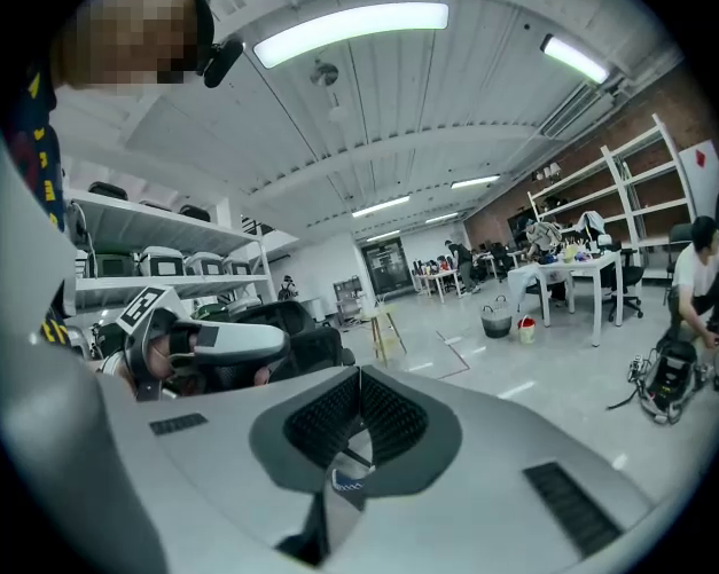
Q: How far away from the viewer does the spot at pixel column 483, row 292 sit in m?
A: Around 3.9 m
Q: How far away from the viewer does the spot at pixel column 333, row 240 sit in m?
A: Around 4.9 m
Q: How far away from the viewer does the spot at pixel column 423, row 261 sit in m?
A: Around 4.9 m
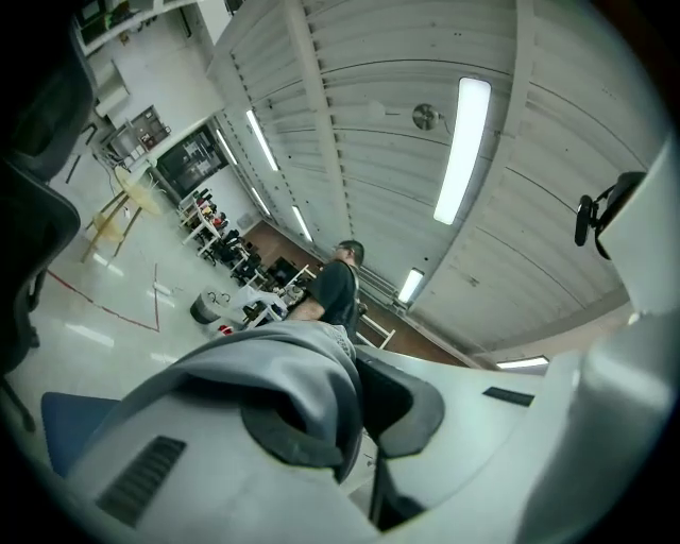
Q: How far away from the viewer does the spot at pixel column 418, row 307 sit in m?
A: Around 3.9 m
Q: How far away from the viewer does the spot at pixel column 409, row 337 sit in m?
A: Around 4.0 m
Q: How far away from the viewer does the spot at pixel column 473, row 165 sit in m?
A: Around 0.9 m
